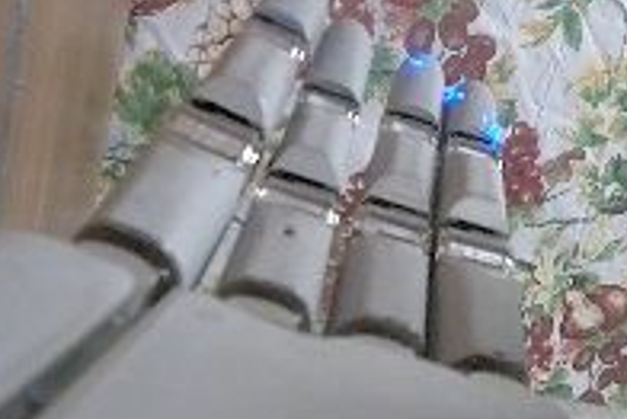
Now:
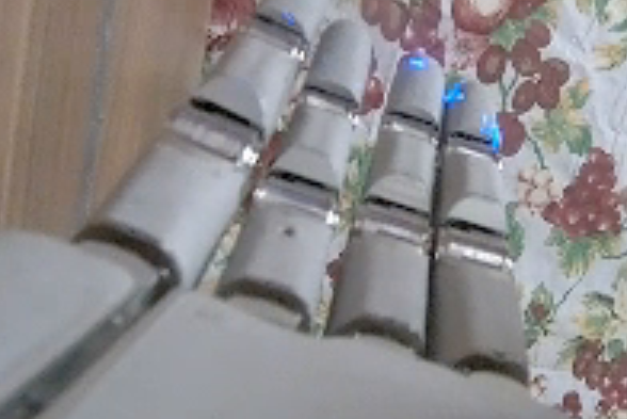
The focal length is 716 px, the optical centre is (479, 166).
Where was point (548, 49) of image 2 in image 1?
[475, 24]
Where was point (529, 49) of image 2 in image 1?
[456, 24]
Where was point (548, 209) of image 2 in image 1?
hidden
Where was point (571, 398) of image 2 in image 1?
hidden
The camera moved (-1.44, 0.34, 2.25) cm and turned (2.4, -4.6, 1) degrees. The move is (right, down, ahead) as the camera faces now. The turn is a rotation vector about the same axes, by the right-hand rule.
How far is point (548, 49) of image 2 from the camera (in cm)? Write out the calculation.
Same point in image 1: (475, 24)
Lens distortion: small, but non-square pixels can throw off triangulation
Estimated depth ~ 65.1 cm
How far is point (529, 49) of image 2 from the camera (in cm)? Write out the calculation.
Same point in image 1: (456, 24)
Lens distortion: small, but non-square pixels can throw off triangulation
Estimated depth ~ 64.9 cm
